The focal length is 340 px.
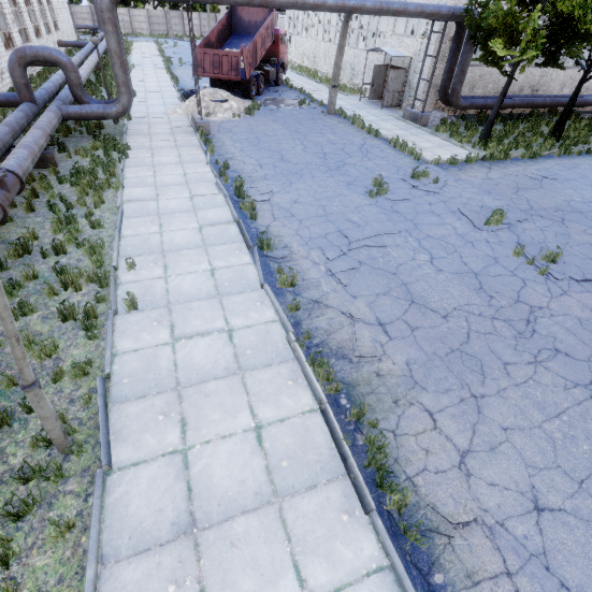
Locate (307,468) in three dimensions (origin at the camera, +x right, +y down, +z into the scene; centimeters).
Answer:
(15, 228, 468)

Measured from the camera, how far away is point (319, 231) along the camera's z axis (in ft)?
31.1

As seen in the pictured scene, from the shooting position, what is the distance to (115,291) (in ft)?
22.9

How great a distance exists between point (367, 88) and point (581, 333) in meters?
24.6

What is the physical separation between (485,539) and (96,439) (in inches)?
200

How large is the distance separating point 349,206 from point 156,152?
8417 millimetres

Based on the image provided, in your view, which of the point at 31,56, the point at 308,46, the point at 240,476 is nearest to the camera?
the point at 240,476

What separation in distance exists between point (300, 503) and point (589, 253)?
33.3ft

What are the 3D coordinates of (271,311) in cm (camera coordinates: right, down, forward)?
(-50, 28, 693)

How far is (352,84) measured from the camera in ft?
88.8

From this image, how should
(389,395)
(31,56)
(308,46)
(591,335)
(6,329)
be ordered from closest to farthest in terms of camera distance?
(6,329), (389,395), (591,335), (31,56), (308,46)

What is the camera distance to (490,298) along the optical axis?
768cm

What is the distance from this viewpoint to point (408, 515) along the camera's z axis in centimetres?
429

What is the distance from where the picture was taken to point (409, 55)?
66.7 feet

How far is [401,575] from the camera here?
379cm

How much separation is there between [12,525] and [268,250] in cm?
638

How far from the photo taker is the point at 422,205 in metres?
11.1

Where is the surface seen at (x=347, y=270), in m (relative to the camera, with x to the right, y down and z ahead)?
(1.22, -0.63, 8.16)

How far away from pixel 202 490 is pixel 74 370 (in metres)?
2.76

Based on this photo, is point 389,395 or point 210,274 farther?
point 210,274

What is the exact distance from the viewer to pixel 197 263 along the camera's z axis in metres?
7.99

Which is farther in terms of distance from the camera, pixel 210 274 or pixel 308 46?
pixel 308 46

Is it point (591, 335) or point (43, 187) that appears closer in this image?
point (591, 335)
